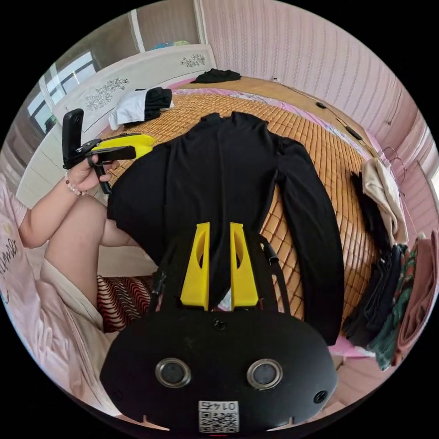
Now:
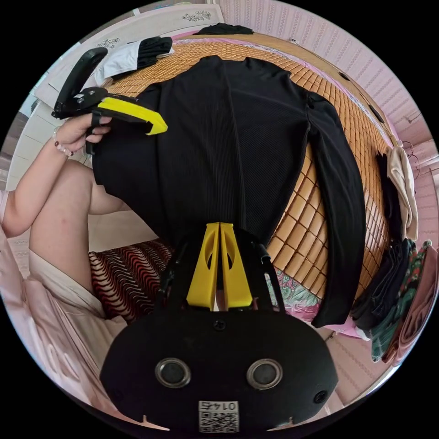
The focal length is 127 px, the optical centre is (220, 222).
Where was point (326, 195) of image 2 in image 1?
[292, 226]
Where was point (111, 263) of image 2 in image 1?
[115, 287]
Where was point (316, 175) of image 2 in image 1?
[282, 212]
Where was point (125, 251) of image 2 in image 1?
[127, 280]
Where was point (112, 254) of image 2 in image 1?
[116, 281]
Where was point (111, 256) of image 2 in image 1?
[115, 281]
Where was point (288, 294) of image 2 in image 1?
hidden
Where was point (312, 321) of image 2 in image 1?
hidden
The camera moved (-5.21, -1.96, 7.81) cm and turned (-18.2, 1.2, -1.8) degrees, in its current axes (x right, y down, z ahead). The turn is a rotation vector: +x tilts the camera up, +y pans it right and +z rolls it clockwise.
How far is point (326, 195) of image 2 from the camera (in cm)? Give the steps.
Match in image 1: (292, 226)
Lens distortion: too large to triangulate
Depth by eye ≈ 22.3 cm
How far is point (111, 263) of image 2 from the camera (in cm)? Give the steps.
Match in image 1: (115, 287)
Lens distortion: too large to triangulate
Depth by eye ≈ 30.7 cm
